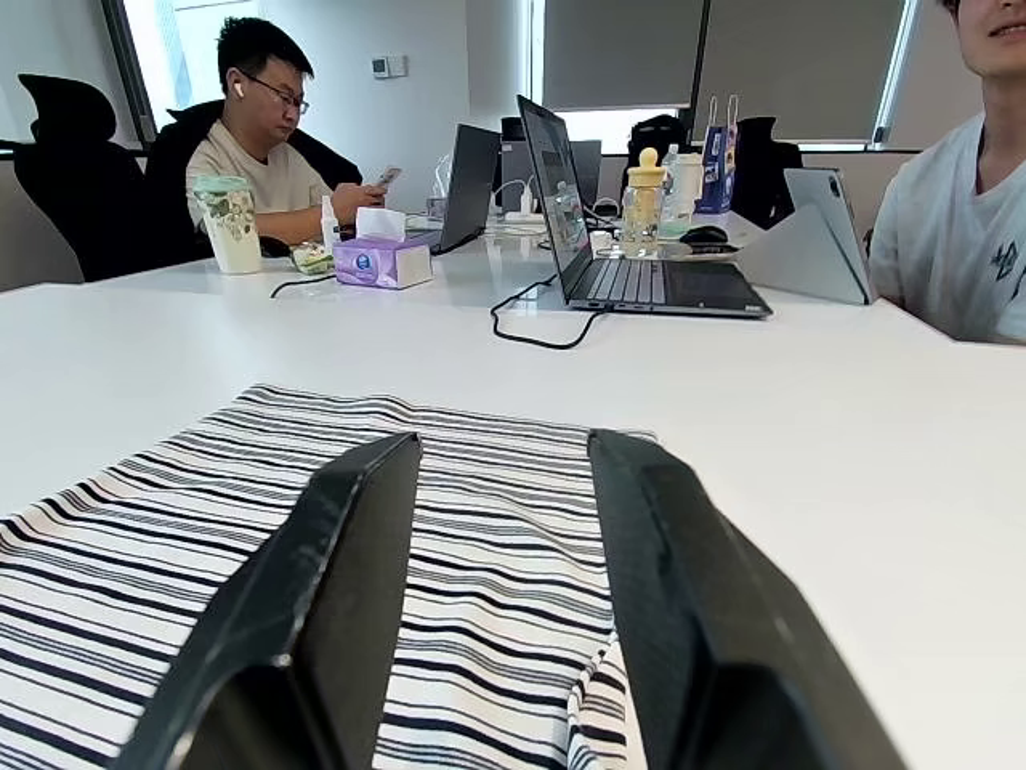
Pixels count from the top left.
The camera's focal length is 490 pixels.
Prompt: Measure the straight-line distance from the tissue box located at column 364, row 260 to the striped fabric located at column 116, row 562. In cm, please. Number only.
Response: 61.0

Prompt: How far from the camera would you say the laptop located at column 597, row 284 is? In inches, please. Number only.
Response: 28.7

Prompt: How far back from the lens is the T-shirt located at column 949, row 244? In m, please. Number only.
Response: 0.715

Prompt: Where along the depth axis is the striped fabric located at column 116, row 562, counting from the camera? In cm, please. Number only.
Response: 23.3

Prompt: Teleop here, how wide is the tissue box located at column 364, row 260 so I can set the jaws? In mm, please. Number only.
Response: 67

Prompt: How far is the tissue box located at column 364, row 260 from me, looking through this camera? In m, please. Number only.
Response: 0.758

